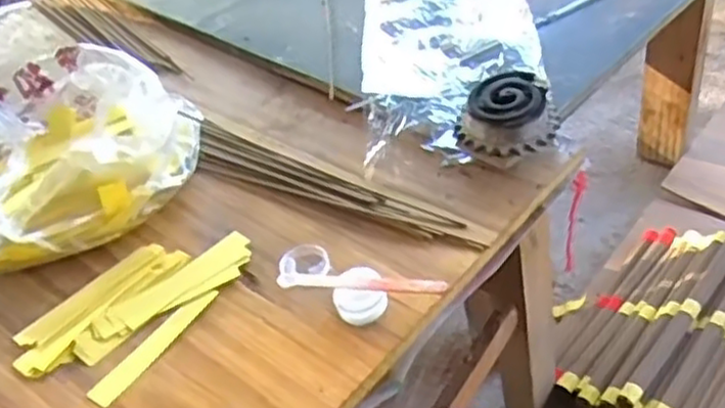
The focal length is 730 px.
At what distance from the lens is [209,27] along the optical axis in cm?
86.4

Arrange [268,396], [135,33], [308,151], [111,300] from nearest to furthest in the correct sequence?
[268,396] → [111,300] → [308,151] → [135,33]

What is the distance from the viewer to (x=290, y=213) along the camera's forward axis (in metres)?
0.629

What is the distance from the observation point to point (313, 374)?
505 mm

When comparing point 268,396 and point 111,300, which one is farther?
point 111,300

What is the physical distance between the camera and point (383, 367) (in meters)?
0.504

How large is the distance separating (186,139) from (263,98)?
4.00 inches

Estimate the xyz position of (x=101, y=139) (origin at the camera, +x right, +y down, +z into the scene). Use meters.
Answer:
(-0.204, -0.051, 0.610)

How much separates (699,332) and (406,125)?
0.463m

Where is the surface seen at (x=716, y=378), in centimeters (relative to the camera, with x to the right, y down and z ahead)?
(39.7, 19.6, 77.5)

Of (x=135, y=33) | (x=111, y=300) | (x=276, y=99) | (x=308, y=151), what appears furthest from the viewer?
(x=135, y=33)

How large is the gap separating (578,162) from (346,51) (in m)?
0.271

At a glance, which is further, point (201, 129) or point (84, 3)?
point (84, 3)

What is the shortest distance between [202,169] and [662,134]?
78.4 cm

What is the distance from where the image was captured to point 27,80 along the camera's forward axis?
75.5 cm

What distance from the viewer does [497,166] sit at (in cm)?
60.9

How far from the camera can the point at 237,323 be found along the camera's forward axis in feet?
1.811

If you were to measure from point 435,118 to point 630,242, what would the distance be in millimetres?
540

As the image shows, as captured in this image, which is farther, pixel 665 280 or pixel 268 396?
pixel 665 280

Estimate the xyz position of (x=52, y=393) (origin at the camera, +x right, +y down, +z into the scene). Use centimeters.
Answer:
(-21.3, 13.2, 53.6)

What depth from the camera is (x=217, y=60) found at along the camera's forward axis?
0.826 meters

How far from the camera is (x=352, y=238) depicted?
23.33 inches

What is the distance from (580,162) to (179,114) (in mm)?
371
